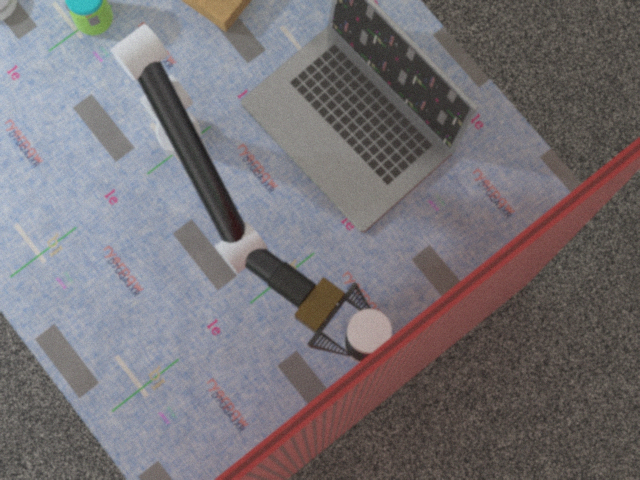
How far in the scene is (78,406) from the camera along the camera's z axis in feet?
6.58

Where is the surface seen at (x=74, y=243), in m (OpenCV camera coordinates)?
(-0.438, 0.006, 2.068)

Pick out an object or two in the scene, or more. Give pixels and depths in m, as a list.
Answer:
- laptop (362, 111): 2.109 m

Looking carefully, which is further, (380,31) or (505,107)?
(505,107)

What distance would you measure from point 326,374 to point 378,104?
49.9 cm

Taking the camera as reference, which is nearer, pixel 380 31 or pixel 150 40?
pixel 150 40

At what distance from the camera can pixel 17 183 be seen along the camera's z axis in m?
2.09

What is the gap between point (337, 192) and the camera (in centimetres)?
207.6

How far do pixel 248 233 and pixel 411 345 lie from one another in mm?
396

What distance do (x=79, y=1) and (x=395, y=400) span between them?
1.27m

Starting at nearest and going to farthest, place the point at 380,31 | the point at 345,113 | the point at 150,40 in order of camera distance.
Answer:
1. the point at 150,40
2. the point at 380,31
3. the point at 345,113

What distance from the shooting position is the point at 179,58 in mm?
2143

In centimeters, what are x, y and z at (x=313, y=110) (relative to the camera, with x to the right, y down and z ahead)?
(-1.2, -23.6, 210.9)

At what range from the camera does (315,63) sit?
2128 mm

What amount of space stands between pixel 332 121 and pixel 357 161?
8.8cm

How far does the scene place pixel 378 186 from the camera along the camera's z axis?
2.08m

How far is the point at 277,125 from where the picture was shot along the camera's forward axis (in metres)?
2.10

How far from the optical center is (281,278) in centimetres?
187.5
